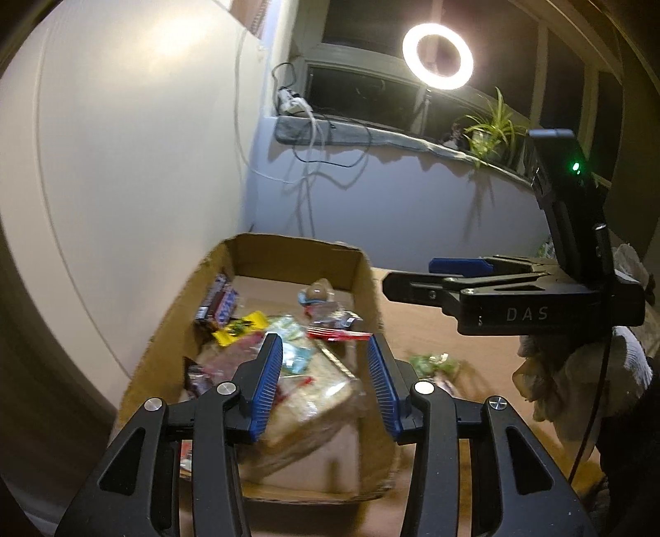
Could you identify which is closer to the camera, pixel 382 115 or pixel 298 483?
pixel 298 483

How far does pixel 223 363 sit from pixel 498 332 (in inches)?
6.26

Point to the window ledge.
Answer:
(396,139)

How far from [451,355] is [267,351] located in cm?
24.2

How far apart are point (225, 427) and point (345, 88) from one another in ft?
5.065

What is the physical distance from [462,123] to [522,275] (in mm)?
1559

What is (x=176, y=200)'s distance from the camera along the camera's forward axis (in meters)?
0.267

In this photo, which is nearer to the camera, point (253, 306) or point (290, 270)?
point (253, 306)

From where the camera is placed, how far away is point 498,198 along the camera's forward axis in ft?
2.317

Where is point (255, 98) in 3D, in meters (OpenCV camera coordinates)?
(-0.168, -0.420, 0.488)

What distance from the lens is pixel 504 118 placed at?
1.998 feet

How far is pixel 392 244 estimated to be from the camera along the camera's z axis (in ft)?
2.661

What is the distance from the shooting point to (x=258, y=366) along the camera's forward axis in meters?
0.092

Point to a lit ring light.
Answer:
(437, 56)

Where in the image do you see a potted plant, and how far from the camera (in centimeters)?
[492, 128], 60.4 centimeters

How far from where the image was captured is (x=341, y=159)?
0.659 m

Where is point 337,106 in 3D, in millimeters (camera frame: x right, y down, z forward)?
(69, -946, 1221)

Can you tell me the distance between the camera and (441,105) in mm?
1148

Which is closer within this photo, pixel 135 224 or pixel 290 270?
pixel 135 224

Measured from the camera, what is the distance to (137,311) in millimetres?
204
